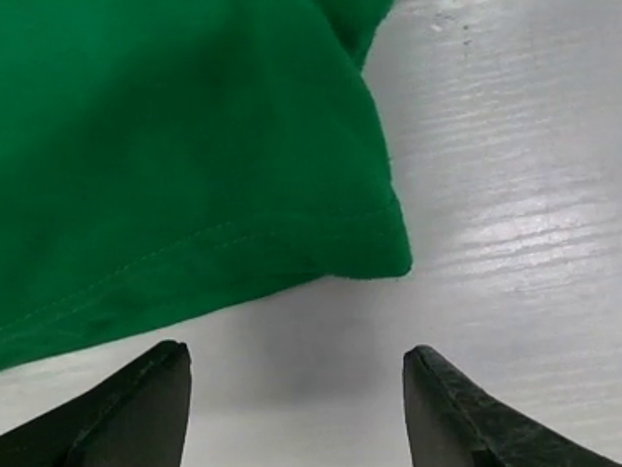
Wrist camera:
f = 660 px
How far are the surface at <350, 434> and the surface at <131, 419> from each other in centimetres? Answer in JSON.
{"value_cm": 9.1}

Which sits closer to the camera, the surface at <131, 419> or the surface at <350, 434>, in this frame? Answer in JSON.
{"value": "surface at <131, 419>"}

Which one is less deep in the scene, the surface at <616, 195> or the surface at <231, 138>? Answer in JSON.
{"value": "surface at <231, 138>"}

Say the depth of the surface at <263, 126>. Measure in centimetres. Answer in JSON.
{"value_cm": 13.3}

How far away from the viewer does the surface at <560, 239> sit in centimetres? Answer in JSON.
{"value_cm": 16.7}

